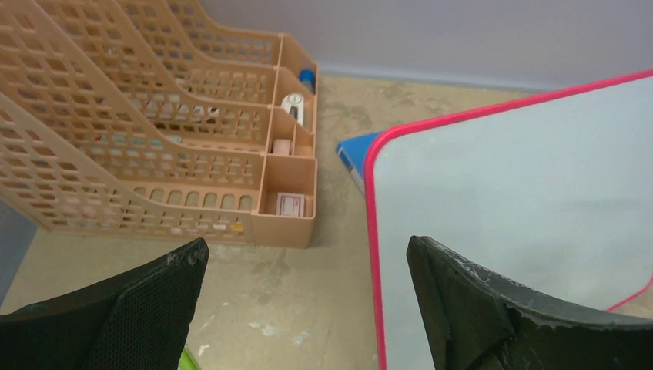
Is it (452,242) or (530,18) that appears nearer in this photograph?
(452,242)

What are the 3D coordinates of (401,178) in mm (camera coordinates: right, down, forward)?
(46, -6, 216)

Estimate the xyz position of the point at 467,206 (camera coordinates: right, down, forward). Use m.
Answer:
(0.103, 0.013, 0.250)

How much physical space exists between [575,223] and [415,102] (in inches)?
14.28

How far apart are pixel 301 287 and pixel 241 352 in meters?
0.097

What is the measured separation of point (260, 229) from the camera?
0.386m

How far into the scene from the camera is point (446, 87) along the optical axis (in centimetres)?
65.0

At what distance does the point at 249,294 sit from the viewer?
0.396 metres

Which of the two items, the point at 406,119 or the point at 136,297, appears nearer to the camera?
the point at 136,297

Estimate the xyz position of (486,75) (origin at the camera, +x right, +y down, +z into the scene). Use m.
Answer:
(0.314, -0.229, 0.666)

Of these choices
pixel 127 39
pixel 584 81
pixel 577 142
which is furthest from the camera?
pixel 584 81

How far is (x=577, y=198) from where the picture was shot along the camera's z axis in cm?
30.5

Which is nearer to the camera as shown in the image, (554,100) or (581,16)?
(554,100)

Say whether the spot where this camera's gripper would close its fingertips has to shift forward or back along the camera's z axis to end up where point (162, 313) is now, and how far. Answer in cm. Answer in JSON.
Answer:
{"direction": "back", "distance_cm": 4.5}

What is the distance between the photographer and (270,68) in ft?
1.586

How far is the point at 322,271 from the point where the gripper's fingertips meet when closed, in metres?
0.286

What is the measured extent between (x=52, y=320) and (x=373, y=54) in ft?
2.050

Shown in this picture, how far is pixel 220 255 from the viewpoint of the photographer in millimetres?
415

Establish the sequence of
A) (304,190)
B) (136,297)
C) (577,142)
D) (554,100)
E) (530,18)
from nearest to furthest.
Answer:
1. (136,297)
2. (554,100)
3. (577,142)
4. (304,190)
5. (530,18)

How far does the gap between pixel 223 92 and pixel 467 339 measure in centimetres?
50.9

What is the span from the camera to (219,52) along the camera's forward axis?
0.534m

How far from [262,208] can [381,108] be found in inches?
12.22

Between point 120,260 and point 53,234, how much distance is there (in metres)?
0.091

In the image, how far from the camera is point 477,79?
67.0 cm

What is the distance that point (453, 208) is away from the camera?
0.245m

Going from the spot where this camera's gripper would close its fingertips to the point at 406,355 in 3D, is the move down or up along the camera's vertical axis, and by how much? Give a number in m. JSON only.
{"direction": "down", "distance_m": 0.120}

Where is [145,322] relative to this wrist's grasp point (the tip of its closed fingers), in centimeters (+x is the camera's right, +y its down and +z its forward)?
(-4.6, 1.4, -5.4)
